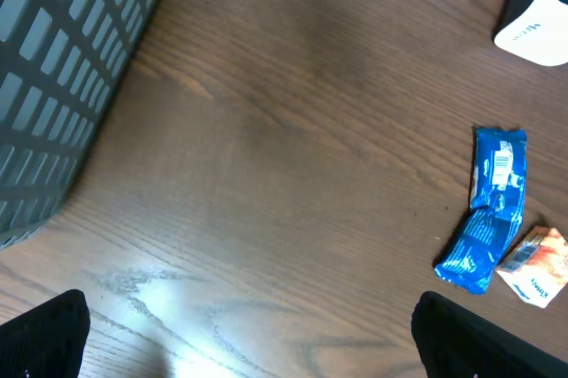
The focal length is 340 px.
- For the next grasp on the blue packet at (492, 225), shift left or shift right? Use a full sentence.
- Measured against the claw, the blue packet at (492, 225) lies right.
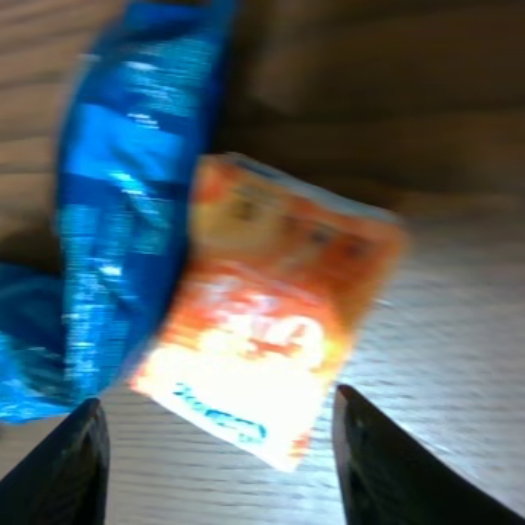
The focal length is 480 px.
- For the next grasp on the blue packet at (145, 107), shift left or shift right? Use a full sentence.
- Measured against the claw, the blue packet at (145, 107) lies left.
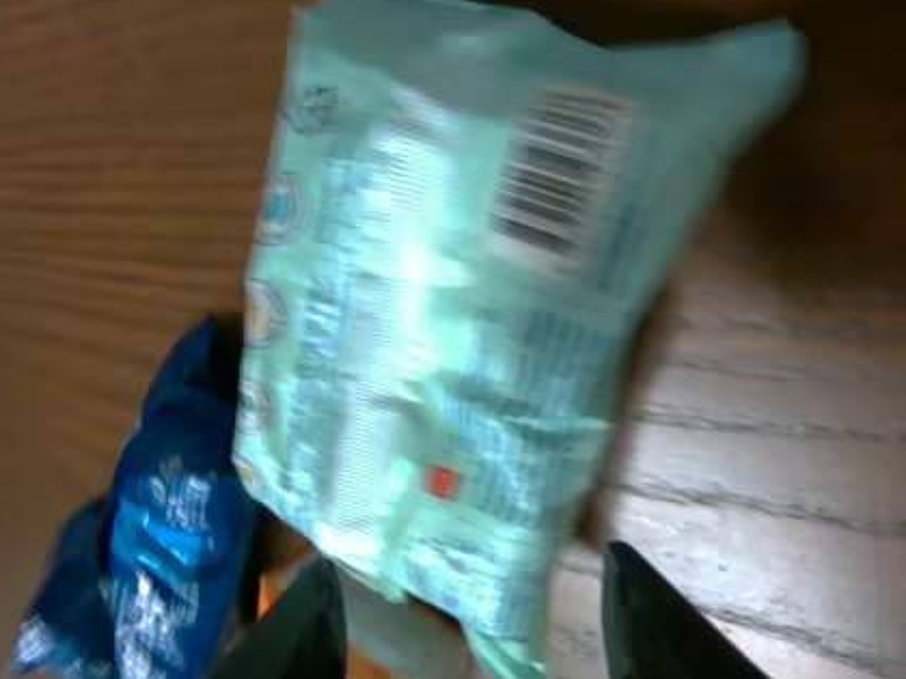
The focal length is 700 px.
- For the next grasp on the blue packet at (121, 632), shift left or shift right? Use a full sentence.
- Measured against the claw, the blue packet at (121, 632) lies left.
